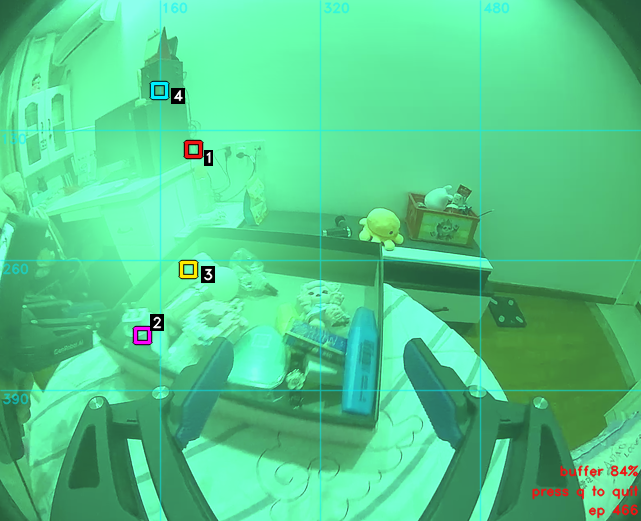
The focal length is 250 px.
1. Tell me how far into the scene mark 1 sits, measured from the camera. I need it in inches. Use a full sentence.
The distance between the lens and mark 1 is 46.2in.
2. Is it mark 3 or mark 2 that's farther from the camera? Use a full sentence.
Between mark 3 and mark 2, the greater distance from the camera belongs to mark 3.
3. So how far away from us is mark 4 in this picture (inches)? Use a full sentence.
The camera sees mark 4 at a depth of 30.2in.
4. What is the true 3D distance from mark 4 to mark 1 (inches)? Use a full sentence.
The vector from mark 4 to mark 1 has a length of 17.3in.
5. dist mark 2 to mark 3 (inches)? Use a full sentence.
Going straight from mark 2 to mark 3 covers 3.9in.
